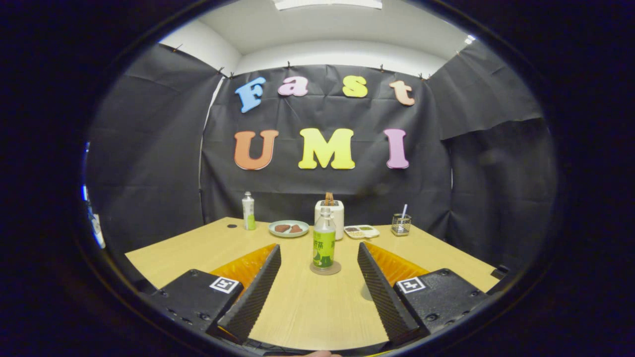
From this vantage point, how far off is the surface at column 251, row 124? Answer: approx. 0.969m
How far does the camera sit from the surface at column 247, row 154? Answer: approx. 0.945m
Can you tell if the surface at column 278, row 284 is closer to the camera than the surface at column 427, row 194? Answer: yes
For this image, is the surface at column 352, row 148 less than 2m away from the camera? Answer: yes
